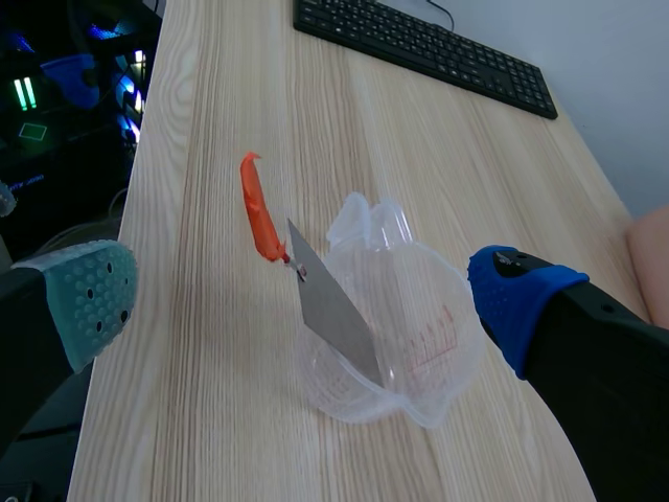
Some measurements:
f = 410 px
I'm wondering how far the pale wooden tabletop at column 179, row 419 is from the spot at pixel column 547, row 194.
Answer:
18.2 in
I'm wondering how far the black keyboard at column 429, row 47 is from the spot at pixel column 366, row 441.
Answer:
20.2 in
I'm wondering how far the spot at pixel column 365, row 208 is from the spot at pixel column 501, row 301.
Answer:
5.6 in
